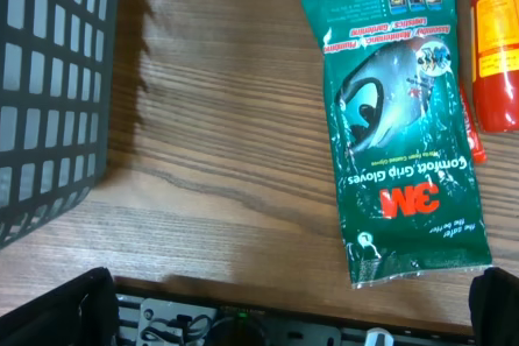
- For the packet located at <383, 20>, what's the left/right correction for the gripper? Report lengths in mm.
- right: 75 mm
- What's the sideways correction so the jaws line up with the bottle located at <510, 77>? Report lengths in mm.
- right: 180 mm
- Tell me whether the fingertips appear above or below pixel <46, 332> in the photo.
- above
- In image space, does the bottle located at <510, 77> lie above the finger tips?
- yes
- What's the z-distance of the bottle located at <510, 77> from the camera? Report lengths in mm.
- approx. 321 mm
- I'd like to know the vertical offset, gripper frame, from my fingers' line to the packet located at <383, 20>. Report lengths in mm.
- up: 31 mm
